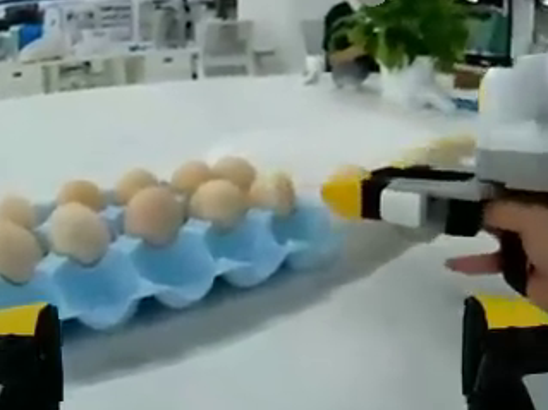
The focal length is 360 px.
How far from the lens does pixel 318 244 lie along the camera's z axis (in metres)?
0.249

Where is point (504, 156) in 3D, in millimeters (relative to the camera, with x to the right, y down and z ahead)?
(121, -19, 164)

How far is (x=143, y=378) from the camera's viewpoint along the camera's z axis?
0.170m

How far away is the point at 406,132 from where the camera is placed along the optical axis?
2.056 ft

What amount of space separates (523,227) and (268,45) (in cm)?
377.3

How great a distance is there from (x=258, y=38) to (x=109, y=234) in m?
3.882

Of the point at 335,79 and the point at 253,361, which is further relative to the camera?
the point at 335,79

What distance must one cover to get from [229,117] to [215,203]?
18.46 inches

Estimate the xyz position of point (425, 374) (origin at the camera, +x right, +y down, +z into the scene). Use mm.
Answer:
(83, 98, 176)

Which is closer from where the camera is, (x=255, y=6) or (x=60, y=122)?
(x=60, y=122)

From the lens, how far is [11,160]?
42.4 cm

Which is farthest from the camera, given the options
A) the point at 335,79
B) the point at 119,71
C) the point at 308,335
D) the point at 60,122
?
the point at 119,71

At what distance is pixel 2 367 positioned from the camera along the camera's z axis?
6.6cm

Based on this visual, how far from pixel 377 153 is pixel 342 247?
0.267 metres

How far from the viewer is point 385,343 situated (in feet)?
0.658

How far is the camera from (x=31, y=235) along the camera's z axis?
195 mm

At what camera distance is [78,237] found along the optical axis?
0.662ft

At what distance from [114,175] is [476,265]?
0.384 m

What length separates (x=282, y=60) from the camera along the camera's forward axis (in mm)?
3453

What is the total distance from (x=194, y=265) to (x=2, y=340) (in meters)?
0.148

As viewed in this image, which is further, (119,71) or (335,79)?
(119,71)

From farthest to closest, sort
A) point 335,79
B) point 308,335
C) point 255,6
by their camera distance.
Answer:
point 255,6
point 335,79
point 308,335

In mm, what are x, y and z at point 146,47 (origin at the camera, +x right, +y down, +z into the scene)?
(-1173, -1420, 2983)
